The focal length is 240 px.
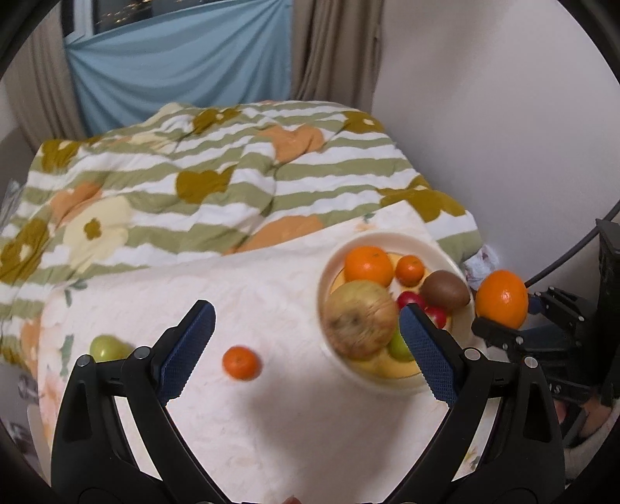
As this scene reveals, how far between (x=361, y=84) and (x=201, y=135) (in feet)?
2.908

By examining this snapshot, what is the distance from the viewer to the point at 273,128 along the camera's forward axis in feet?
2.584

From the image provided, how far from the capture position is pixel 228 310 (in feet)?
0.826

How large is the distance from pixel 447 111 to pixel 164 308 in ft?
3.264

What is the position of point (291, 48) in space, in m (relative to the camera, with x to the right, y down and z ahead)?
(-0.089, -0.993, 0.959)

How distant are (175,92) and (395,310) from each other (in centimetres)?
146.2

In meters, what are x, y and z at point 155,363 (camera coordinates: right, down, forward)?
(-0.051, 0.042, 0.059)

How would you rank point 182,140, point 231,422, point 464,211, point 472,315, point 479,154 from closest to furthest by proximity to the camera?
point 231,422, point 472,315, point 464,211, point 479,154, point 182,140

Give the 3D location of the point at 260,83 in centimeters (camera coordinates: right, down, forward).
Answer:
(-27.7, -89.9, 115.9)

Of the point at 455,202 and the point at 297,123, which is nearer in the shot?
the point at 455,202

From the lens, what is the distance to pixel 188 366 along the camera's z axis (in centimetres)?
7.6

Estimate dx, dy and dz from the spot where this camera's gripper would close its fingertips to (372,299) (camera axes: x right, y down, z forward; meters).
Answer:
(0.054, 0.017, 0.060)

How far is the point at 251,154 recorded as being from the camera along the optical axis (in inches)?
25.76

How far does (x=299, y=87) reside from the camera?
44.97 inches

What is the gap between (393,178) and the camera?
713mm

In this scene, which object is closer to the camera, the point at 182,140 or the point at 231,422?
the point at 231,422

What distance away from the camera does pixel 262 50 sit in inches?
39.34

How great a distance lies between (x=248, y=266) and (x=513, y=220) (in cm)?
75.4

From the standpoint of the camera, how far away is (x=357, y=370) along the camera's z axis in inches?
7.96

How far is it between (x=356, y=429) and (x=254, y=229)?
457 millimetres

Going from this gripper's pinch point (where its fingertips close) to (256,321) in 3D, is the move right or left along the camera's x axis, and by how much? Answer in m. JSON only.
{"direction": "left", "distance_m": 0.057}

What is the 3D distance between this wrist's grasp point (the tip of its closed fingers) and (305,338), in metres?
0.133

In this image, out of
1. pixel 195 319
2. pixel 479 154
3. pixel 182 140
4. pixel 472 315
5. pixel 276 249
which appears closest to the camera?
pixel 195 319

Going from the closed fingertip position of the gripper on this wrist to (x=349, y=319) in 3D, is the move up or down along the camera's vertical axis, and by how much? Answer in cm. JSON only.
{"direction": "down", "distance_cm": 3.5}

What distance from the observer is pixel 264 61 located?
1.055 meters

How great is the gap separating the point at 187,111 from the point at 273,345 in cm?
110.2
